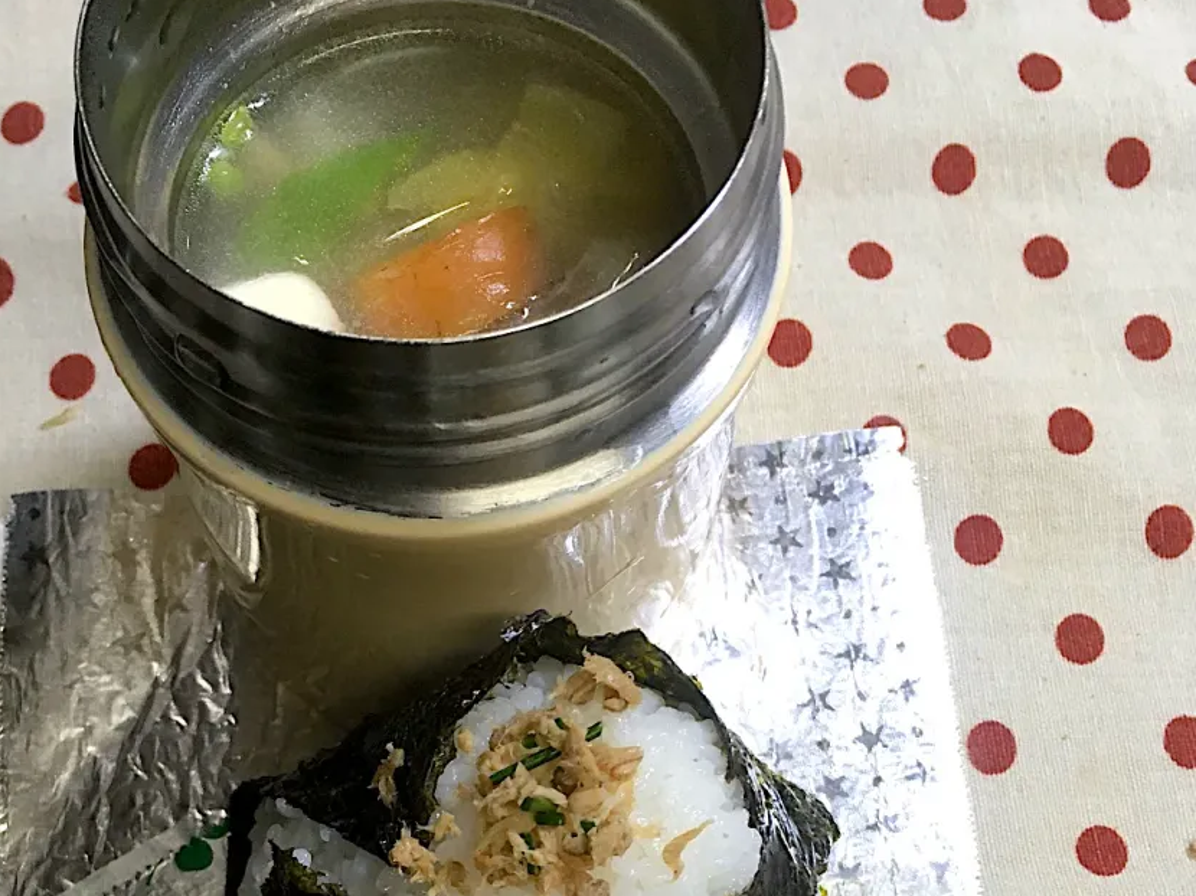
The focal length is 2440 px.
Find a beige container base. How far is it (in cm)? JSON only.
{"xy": [440, 572], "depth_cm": 36.4}
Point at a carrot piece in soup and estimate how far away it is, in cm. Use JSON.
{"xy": [456, 281], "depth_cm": 36.6}
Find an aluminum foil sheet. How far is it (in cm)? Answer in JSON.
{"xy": [752, 627], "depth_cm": 42.8}
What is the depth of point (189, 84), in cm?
38.3
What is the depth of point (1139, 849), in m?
0.425
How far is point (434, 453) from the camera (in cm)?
33.6
